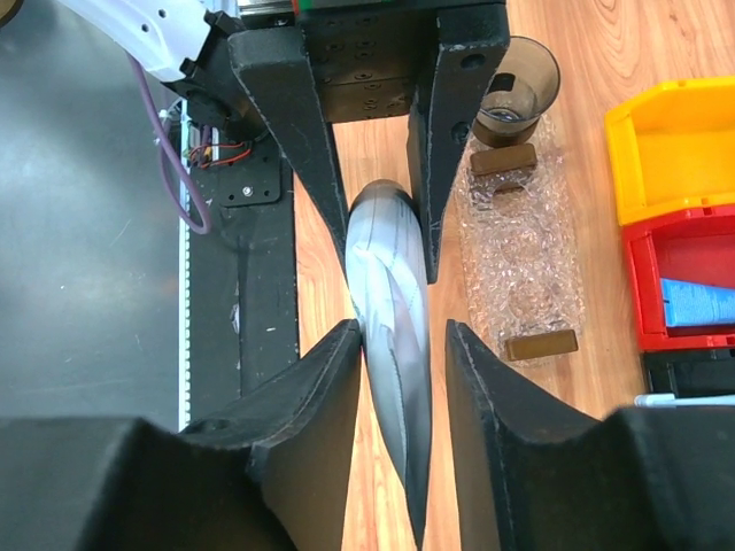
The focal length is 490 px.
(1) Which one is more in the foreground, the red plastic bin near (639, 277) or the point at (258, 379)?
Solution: The red plastic bin near (639, 277).
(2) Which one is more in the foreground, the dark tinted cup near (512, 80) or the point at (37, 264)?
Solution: The dark tinted cup near (512, 80).
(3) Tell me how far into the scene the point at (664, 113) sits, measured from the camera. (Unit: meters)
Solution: Around 0.46 meters.
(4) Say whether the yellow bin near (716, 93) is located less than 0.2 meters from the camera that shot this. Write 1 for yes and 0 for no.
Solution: 0
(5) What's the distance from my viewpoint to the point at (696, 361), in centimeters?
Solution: Around 40 centimeters.
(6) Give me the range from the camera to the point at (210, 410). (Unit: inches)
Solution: Around 21 inches.
